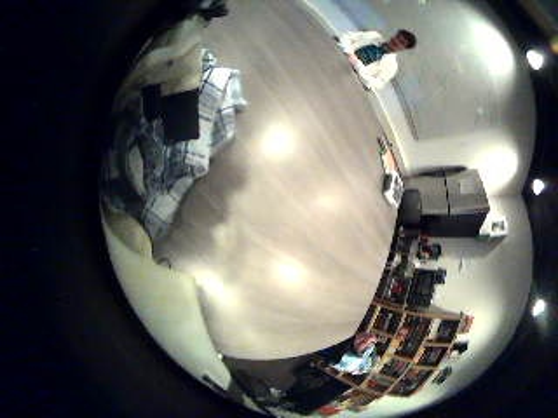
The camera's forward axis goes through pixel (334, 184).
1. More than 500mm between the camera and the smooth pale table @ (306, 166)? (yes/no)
no
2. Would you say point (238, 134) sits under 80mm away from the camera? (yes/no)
no
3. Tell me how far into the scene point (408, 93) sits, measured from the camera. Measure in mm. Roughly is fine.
1235mm
